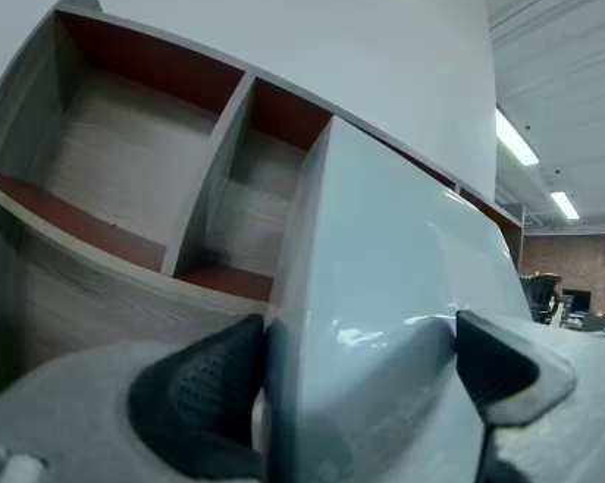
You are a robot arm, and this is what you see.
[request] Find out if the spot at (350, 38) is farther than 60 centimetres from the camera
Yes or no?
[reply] no
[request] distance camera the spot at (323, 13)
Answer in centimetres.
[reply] Around 32.2 centimetres.
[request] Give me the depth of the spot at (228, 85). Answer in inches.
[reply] It's roughly 8.5 inches from the lens.
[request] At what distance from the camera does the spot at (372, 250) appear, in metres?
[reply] Looks like 0.112 metres.
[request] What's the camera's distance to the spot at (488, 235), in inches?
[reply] It's about 6.3 inches away.
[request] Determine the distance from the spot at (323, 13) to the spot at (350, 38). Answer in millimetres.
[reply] Roughly 80 millimetres in a straight line.
